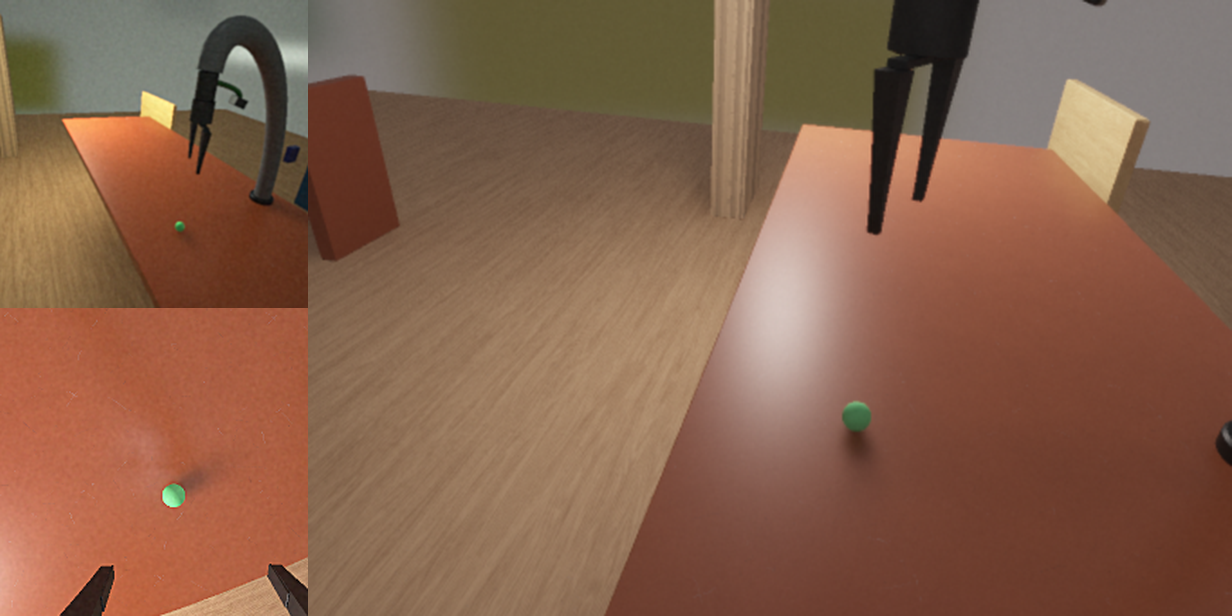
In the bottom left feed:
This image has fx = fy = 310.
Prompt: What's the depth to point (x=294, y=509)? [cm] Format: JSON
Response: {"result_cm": 39.2}

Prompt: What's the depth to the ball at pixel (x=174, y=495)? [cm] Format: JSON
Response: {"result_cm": 36.7}

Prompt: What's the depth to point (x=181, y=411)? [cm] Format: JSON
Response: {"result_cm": 38.1}

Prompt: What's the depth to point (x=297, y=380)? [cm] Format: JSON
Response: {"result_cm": 36.9}

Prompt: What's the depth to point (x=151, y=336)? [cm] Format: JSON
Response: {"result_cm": 37.0}

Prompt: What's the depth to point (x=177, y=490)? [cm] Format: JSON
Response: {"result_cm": 36.9}

